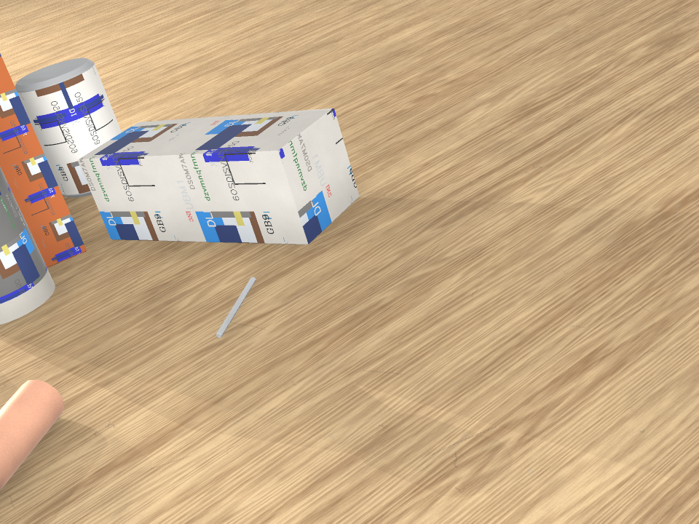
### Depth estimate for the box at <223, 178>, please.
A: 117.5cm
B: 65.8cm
B: 65.8cm

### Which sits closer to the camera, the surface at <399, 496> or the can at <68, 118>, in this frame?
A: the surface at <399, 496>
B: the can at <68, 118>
A: the surface at <399, 496>

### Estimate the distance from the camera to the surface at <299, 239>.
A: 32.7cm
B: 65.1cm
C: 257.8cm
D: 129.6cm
B: 65.1cm

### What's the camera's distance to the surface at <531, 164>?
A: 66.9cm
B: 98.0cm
A: 66.9cm

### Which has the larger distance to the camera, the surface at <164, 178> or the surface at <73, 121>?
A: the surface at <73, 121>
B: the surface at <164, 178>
A: the surface at <73, 121>

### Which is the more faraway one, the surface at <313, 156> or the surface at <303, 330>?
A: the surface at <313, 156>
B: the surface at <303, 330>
A: the surface at <313, 156>

